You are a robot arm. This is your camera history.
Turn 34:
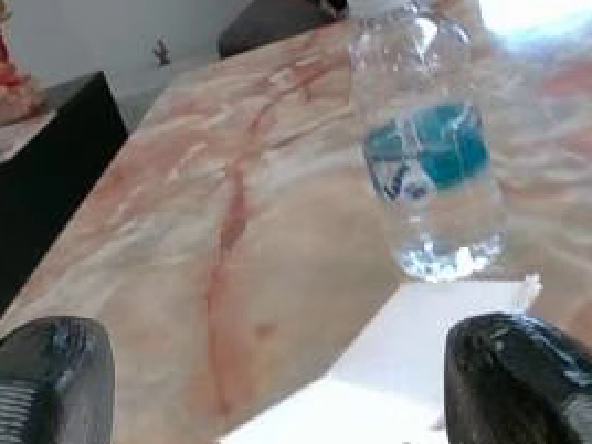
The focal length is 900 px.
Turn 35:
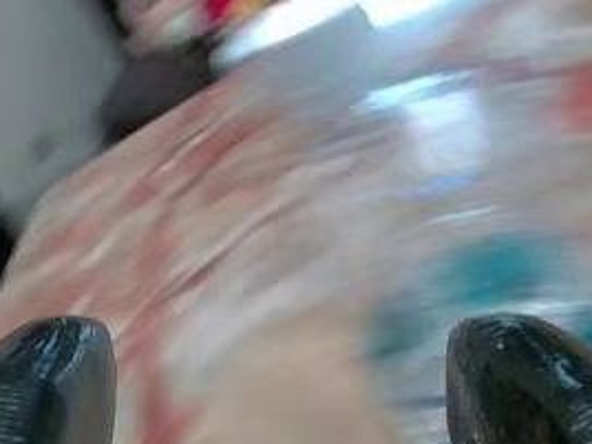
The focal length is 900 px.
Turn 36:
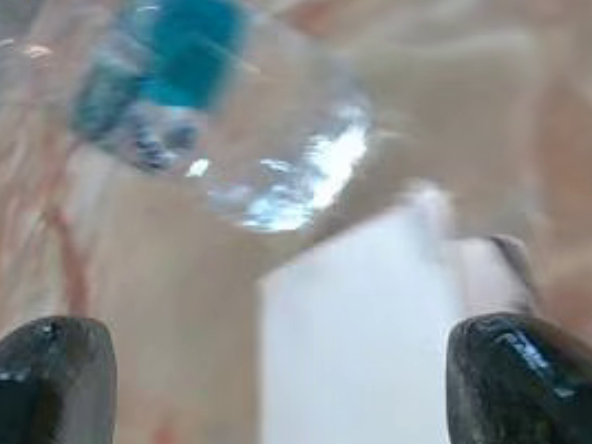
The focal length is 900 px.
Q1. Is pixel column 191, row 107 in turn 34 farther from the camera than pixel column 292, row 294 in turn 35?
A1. Yes.

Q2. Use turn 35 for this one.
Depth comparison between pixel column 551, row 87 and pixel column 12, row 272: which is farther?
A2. pixel column 12, row 272

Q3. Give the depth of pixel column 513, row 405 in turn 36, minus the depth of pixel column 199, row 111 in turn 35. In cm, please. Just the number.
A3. -66.7

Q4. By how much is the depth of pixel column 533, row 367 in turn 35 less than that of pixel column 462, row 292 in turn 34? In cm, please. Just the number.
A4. 26.0

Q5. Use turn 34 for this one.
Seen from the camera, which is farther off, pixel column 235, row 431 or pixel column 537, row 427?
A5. pixel column 235, row 431

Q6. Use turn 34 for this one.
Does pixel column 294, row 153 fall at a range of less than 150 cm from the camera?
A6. Yes.

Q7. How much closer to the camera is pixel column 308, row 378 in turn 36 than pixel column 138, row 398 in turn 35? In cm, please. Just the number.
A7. 21.3

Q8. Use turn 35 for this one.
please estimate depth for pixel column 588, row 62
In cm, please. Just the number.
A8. 43.4

